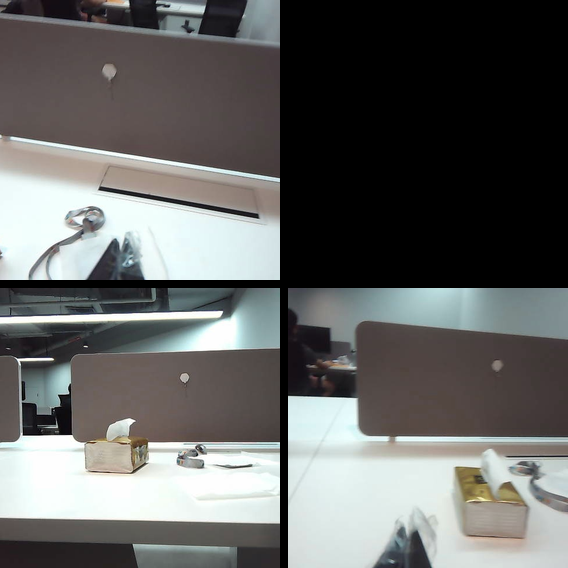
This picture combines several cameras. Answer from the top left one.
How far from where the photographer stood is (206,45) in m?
0.519

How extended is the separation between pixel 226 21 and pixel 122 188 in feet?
5.397

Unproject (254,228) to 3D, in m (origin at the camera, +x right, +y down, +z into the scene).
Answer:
(0.244, 0.189, 0.562)

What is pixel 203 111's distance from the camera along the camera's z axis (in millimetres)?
600

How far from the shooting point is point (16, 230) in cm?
53.0

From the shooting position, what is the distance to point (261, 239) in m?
0.542

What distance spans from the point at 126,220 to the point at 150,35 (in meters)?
0.384

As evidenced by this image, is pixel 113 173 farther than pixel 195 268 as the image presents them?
Yes

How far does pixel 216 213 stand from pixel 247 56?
339 mm

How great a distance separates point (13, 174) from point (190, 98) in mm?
463

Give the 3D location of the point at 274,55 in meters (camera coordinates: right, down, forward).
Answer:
(0.258, -0.162, 0.505)

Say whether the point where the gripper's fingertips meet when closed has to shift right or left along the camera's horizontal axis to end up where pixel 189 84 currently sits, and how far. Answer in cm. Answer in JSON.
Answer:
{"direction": "right", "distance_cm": 11.3}

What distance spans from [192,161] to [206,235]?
0.659 feet

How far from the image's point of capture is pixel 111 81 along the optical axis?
1.964ft

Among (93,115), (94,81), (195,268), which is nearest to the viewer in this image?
(195,268)

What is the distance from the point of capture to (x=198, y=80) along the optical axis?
0.560 m

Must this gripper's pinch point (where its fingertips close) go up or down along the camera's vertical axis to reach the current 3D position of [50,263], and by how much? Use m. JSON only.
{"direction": "down", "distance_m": 0.180}

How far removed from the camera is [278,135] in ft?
1.968

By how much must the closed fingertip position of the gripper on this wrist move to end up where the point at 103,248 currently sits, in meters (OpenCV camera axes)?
(-0.062, 0.167, 0.405)

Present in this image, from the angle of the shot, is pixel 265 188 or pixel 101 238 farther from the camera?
pixel 265 188

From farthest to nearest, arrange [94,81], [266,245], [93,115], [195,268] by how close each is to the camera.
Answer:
[93,115] → [94,81] → [266,245] → [195,268]

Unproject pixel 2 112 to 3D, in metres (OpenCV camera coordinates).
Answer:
(-0.361, -0.073, 0.708)

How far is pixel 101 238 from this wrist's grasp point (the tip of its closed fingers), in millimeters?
453

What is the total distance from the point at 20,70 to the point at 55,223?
0.357 metres

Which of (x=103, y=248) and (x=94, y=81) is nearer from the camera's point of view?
(x=103, y=248)

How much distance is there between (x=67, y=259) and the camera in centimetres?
48.1

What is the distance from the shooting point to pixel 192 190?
648 millimetres
